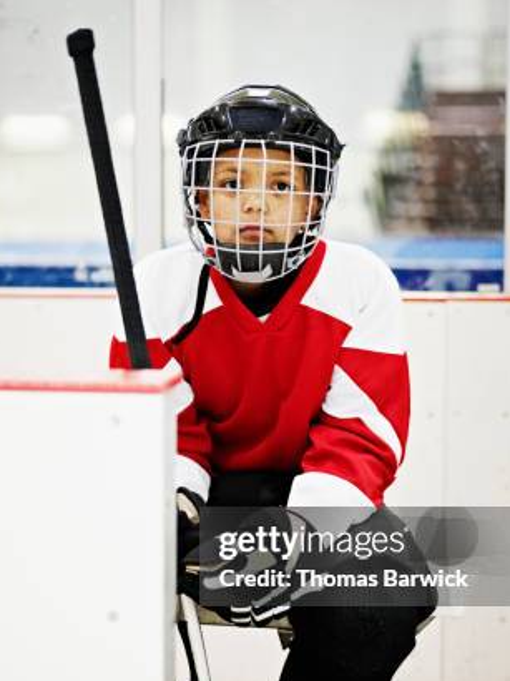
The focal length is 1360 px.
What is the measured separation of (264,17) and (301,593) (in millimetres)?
2050

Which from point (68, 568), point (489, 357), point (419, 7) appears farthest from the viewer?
point (419, 7)

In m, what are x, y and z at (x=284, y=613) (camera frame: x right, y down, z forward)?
(0.04, 0.36, 1.78)

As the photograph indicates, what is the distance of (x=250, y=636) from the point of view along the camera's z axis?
2976 mm

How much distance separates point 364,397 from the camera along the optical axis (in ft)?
6.19

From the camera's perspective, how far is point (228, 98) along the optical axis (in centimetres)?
187

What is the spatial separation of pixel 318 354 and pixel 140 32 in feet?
4.64

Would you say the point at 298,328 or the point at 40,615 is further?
the point at 298,328

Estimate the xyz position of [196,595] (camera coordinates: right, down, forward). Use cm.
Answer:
(-8, 33, 175)

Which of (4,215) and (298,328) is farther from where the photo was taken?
(4,215)

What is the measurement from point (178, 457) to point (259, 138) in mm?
455

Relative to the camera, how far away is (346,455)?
1843 millimetres

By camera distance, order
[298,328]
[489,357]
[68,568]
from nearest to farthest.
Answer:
[68,568]
[298,328]
[489,357]

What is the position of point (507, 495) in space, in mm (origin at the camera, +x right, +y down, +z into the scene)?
(533, 328, 2879)

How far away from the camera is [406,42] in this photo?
3.43m

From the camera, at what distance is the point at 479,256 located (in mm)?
3141

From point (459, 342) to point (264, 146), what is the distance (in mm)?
1192

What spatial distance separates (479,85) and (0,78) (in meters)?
1.19

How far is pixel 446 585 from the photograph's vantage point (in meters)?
1.90

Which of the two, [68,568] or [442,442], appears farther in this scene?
[442,442]

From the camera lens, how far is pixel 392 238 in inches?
132

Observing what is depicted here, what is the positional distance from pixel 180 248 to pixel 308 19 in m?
1.61

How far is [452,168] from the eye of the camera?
321cm
